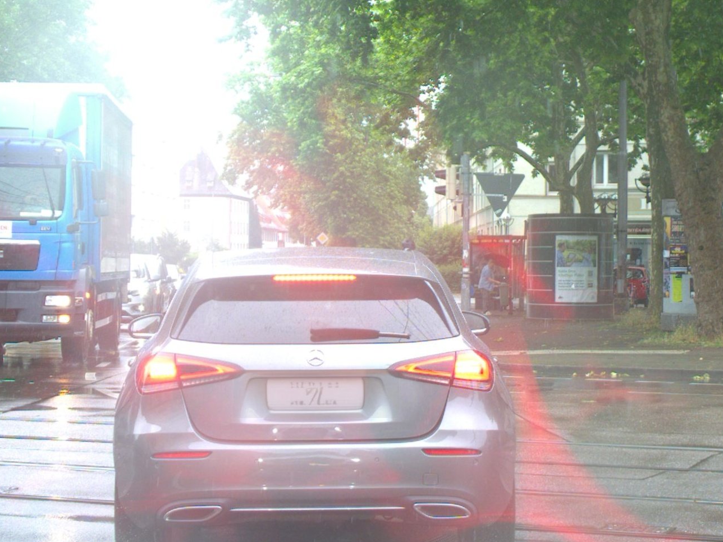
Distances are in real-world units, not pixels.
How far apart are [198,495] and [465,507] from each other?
3.57ft

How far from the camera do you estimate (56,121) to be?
26129 mm

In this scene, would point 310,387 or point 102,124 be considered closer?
point 310,387

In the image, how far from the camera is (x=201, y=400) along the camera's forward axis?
7.88 meters

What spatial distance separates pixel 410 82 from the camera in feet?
186

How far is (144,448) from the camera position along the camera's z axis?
309 inches

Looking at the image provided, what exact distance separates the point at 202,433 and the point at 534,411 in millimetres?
1362

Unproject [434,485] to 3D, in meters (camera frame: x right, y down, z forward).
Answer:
(0.30, 0.86, 7.80)

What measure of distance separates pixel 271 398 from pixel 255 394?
0.07 metres

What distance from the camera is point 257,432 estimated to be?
789cm

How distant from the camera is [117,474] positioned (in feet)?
25.7

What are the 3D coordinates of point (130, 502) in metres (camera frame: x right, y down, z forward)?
(-0.94, 0.94, 7.83)

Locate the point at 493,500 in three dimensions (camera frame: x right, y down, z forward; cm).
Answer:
(54, 93, 782)

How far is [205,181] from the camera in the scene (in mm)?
7952

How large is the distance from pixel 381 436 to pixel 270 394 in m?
0.49

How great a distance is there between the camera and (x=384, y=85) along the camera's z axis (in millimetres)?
61063

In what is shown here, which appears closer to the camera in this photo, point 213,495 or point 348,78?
point 213,495

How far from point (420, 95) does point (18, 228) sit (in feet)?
115

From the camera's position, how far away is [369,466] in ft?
25.7

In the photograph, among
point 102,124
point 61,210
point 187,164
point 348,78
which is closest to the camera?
point 187,164

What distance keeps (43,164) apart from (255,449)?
17516mm

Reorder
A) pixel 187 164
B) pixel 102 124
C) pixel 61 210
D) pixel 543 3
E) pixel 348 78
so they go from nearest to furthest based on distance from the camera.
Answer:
pixel 187 164, pixel 61 210, pixel 102 124, pixel 543 3, pixel 348 78

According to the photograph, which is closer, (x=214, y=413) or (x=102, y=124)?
(x=214, y=413)
